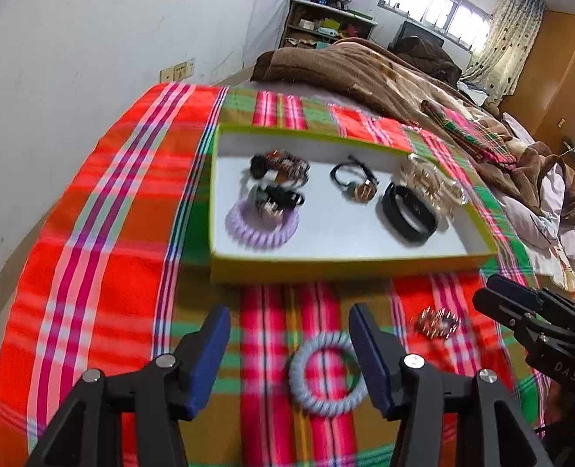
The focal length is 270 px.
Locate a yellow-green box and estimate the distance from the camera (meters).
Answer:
[348, 265], 0.167 meters

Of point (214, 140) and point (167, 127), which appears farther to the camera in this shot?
point (167, 127)

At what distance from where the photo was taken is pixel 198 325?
14.7cm

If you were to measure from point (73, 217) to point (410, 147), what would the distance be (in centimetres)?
43.6

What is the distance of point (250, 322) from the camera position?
15.7cm

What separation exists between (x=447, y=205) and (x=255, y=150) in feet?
0.70

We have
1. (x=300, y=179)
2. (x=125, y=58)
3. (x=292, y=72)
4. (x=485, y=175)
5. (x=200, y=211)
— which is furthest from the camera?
(x=125, y=58)

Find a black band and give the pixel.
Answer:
[409,212]

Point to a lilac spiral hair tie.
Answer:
[261,224]

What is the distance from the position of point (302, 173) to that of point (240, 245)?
3.99 inches

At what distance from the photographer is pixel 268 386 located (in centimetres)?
13.5

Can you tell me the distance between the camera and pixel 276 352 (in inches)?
5.87

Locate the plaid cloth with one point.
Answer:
(110, 280)

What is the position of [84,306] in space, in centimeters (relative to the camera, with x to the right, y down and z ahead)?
(-13.0, 4.6, 12.9)

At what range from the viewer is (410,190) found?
25.5 cm

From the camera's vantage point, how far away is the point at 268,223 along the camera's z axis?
19.2 centimetres

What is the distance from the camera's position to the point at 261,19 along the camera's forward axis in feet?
4.50

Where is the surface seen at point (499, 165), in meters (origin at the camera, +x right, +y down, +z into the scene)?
(0.692, -0.227, 0.648)

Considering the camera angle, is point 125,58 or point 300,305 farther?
point 125,58

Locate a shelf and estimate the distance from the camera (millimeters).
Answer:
[322,24], 1754 millimeters

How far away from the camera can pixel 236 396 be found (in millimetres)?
127

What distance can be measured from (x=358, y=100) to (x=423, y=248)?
35.5 cm

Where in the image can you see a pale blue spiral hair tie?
[329, 375]
